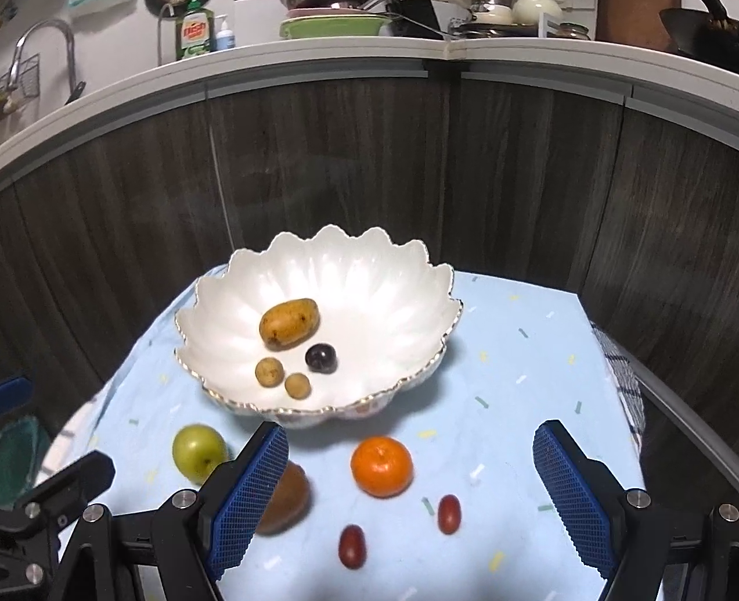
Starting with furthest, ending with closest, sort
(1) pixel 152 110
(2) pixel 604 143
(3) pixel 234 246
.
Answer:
(3) pixel 234 246, (1) pixel 152 110, (2) pixel 604 143

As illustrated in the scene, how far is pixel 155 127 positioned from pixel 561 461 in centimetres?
62.7

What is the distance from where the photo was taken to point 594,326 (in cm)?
37.2

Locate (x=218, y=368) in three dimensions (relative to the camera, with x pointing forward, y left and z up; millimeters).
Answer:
(323, 148, -63)

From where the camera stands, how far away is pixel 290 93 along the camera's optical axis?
0.508 m

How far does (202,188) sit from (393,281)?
1.215 feet

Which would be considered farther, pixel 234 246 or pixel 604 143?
pixel 234 246

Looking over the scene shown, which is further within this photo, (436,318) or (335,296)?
(335,296)

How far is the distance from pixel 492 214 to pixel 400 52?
1.103 feet

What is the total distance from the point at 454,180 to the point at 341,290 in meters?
0.386

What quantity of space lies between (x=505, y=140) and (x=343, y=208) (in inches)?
12.48

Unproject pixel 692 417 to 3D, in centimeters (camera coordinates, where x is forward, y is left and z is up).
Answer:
(29.3, -40.0, -13.9)

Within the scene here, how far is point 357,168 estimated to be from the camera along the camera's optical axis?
0.628 metres

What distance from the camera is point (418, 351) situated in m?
0.329

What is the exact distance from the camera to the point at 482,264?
0.662m

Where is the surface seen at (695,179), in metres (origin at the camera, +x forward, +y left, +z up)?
(0.240, -0.330, 0.137)

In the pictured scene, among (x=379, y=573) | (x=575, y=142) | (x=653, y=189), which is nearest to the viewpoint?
(x=379, y=573)

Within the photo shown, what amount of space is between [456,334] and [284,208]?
396mm

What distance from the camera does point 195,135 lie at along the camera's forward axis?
1.586ft

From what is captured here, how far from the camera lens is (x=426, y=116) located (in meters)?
0.617

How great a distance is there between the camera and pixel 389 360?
1.129ft

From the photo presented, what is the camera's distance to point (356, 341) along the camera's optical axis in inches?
14.75

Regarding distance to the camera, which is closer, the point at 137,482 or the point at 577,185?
the point at 137,482
